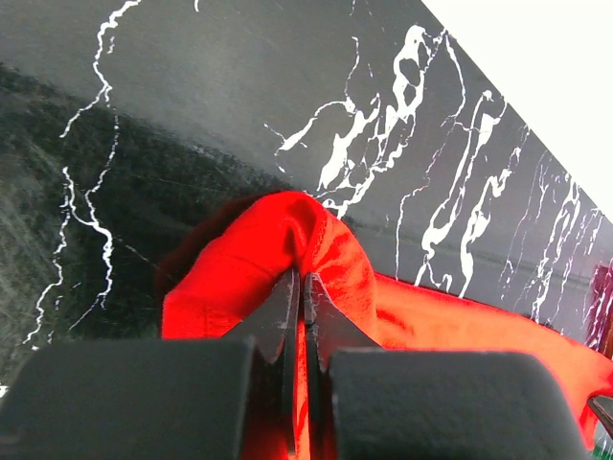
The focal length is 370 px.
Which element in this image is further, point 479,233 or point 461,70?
point 479,233

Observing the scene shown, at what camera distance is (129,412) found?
0.03 metres

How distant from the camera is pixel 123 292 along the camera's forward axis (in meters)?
0.13

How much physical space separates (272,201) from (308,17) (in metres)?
0.07

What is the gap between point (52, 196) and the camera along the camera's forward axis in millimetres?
109

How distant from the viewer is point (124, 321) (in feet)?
0.42

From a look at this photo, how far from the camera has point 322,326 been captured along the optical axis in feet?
0.30

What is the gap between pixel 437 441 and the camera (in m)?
0.03

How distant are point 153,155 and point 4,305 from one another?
0.203 ft

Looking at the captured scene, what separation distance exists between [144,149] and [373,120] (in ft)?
0.34

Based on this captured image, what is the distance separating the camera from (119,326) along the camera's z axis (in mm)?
128

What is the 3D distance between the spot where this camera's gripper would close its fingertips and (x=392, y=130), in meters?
0.09

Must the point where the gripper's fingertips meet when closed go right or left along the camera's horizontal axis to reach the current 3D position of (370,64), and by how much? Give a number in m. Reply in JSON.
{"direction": "right", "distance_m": 0.030}

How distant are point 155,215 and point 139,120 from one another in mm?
31

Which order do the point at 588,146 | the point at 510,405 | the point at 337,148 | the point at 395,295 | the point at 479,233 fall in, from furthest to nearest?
the point at 588,146 > the point at 479,233 > the point at 395,295 > the point at 337,148 > the point at 510,405

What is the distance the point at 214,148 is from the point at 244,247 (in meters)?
0.04

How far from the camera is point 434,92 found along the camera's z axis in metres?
0.20

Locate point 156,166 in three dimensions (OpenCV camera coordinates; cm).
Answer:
(-5.1, -2.2, 12.4)

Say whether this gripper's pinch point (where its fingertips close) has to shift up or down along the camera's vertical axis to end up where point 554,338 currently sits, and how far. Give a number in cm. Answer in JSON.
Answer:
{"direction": "down", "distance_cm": 7.8}

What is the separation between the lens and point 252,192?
146 millimetres

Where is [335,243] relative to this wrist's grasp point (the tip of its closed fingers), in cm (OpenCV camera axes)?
(1.3, -1.5, 0.1)

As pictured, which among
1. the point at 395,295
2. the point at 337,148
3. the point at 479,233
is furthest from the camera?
the point at 479,233

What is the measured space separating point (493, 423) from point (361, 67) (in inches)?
6.36

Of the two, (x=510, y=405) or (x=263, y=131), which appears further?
(x=263, y=131)

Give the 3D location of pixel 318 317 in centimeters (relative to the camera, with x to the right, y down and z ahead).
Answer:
(0.3, 2.2, 9.9)

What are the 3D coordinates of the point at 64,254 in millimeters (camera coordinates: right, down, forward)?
(-75, 6, 114)

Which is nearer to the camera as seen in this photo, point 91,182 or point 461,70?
point 91,182
